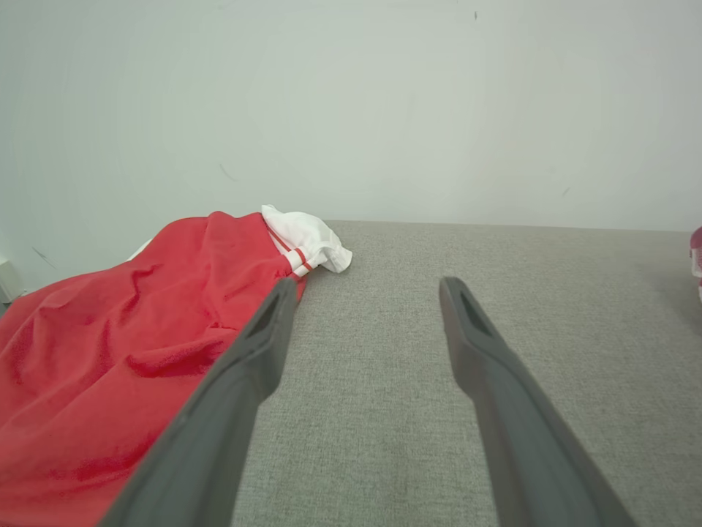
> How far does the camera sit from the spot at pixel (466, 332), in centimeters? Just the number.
9.1
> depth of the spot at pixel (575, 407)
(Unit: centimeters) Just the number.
20.8
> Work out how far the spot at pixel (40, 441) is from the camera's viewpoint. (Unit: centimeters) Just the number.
16.9
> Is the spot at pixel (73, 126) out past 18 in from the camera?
Yes
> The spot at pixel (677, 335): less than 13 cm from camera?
No
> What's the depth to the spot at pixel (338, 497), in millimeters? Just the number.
177
